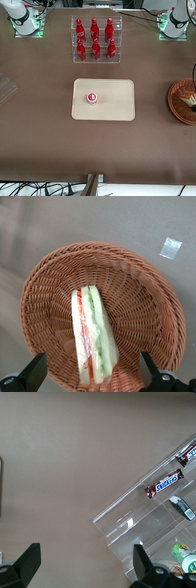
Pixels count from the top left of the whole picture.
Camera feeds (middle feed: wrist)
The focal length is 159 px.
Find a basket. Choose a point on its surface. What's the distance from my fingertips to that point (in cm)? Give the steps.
Where the fingertips would meet: at (92, 347), depth ~ 16.3 cm
Basket: at (148, 302), depth ~ 27.9 cm
Forward = object depth - fingertip depth = 27.9 - 16.3 = 11.6 cm
Right of the fingertips ~ 9.0 cm
Down from the fingertips ~ -4.2 cm
Straight-line distance = sqrt(forward**2 + right**2 + down**2) = sqrt(11.6**2 + 9.0**2 + (-4.2)**2) = 15.3 cm
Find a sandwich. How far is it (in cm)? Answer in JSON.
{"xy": [93, 339], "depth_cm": 22.4}
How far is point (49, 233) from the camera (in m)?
0.309
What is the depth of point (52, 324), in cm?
34.6
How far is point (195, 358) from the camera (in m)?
0.292
